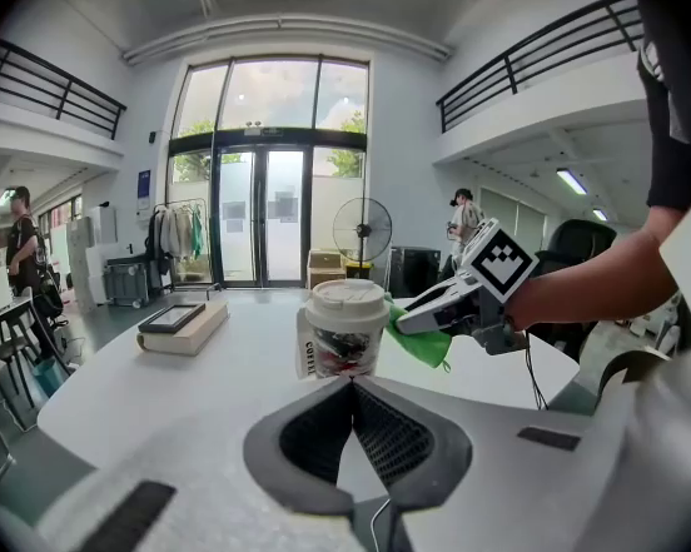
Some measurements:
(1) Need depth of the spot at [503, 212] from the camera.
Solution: ~351.2 centimeters
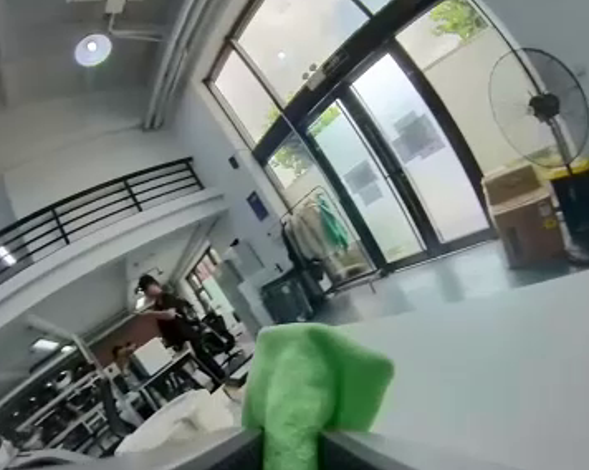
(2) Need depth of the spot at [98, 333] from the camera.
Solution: ~508.8 centimeters
